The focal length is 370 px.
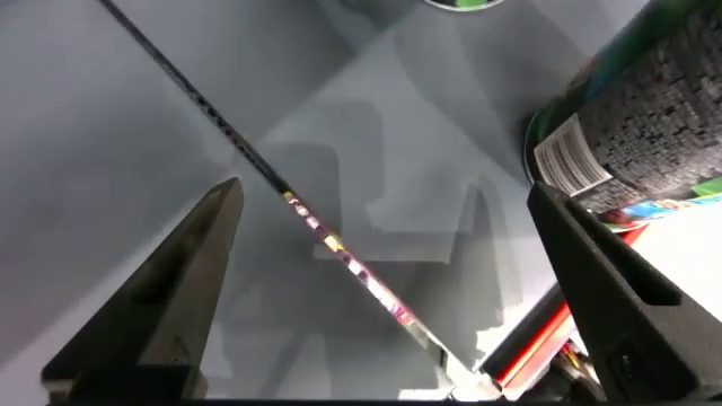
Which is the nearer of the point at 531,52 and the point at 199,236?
the point at 199,236

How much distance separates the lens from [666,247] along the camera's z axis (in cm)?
17.5

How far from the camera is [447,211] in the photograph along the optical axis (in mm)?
173

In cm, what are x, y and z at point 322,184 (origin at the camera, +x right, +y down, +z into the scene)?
(-1.7, -1.3, 17.9)

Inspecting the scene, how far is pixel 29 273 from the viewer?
17.3cm

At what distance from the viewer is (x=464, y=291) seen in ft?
0.542

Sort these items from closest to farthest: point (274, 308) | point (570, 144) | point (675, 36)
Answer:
1. point (675, 36)
2. point (570, 144)
3. point (274, 308)

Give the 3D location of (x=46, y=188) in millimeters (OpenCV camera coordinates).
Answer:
(-152, -11, 183)

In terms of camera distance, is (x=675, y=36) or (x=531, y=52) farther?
(x=531, y=52)

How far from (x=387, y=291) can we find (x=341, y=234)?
0.033 m

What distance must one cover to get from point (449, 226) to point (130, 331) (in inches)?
5.22

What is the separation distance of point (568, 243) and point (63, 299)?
20.6cm

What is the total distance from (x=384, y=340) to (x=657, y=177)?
114mm

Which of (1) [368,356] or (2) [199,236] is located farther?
(1) [368,356]

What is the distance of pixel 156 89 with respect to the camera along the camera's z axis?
19.3 cm

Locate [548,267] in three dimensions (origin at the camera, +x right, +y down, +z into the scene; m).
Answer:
(0.085, 0.025, 0.167)

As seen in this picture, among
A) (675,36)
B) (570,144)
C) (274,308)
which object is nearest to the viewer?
(675,36)

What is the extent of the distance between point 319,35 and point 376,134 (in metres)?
0.065

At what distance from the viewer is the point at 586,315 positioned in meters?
0.099

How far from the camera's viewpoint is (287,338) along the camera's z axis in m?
0.163

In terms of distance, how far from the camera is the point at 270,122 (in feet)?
0.614

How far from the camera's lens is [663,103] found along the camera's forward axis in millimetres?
96

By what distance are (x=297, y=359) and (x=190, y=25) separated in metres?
0.181
